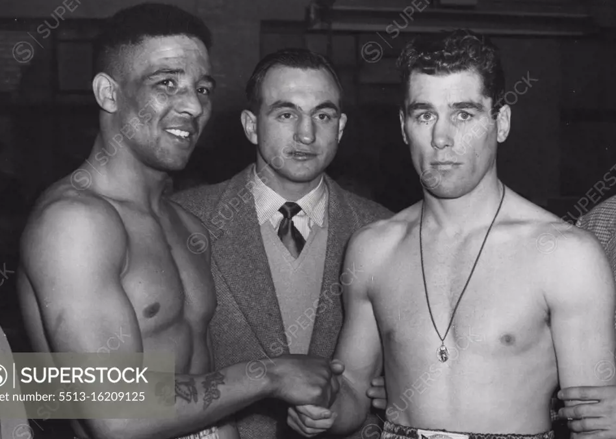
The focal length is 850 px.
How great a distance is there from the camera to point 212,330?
123 inches

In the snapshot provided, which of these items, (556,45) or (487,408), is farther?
(556,45)

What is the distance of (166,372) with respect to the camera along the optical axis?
239 centimetres

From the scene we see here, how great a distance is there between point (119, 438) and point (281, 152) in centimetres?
131

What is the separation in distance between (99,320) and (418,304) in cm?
95

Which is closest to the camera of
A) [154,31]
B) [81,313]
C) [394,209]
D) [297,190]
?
[81,313]

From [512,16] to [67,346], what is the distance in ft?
15.7

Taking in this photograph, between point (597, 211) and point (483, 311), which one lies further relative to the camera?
point (597, 211)

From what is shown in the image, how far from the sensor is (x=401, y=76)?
2.69 metres

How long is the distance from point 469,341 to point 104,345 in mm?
1023

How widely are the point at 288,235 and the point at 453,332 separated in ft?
3.26

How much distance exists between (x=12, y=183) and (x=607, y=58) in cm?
443

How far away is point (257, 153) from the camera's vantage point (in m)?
3.34

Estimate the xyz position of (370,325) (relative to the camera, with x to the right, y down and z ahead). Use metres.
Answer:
(0.20, 0.34, 2.72)

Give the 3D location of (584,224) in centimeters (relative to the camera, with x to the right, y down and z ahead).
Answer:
(101, 2, 311)

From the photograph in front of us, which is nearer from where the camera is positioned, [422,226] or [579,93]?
[422,226]

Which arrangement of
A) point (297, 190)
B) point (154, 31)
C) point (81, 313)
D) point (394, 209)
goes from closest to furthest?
point (81, 313), point (154, 31), point (297, 190), point (394, 209)

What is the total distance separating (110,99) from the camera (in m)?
2.62

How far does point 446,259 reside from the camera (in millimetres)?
2612

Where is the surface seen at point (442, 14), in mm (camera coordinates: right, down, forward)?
(938, -1424, 5922)

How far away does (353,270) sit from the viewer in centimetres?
274

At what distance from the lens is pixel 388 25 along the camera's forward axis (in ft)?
19.3

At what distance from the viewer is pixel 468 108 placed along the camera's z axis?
2526mm
